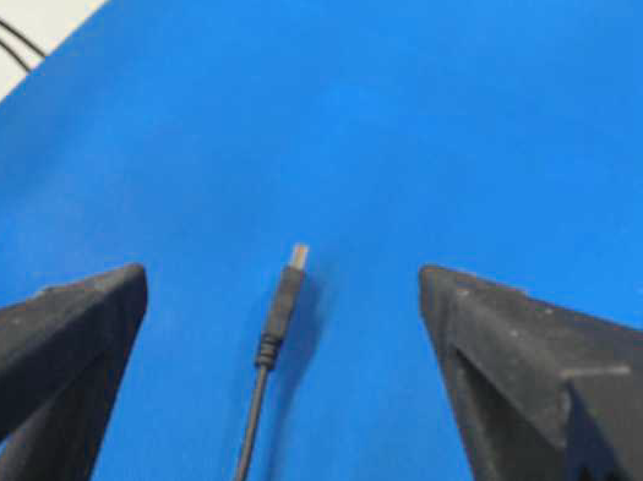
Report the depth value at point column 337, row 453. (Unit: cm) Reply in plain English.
That's 23.1 centimetres.
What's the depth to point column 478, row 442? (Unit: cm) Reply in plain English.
12.3 centimetres, roughly.
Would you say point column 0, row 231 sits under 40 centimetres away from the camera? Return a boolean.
True
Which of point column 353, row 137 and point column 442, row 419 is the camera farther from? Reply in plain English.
The farther one is point column 353, row 137.
